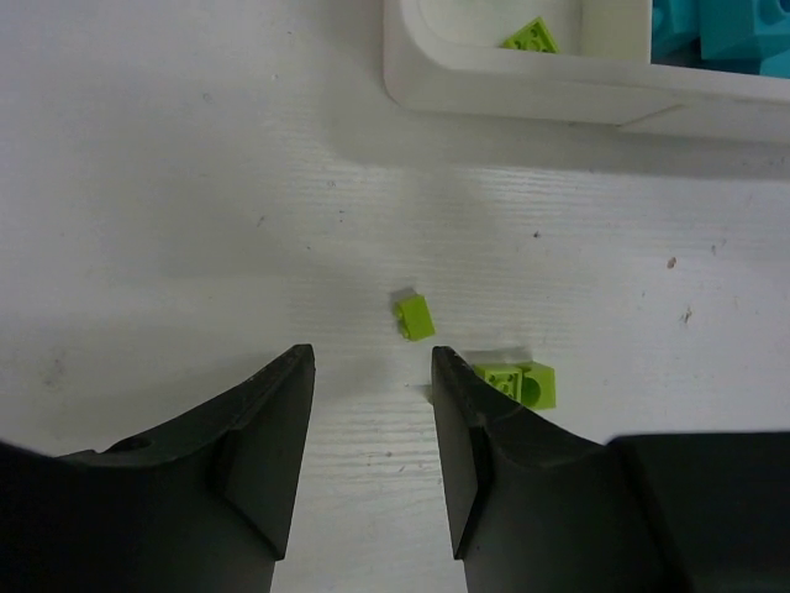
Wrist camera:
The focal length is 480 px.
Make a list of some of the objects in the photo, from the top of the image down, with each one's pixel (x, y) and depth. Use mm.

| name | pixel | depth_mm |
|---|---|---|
| teal plastic block | [675, 22] | 165 |
| small green block | [535, 36] | 176 |
| white plastic bin | [440, 54] | 122 |
| small green block | [412, 313] | 183 |
| teal plastic block | [532, 384] | 192 |

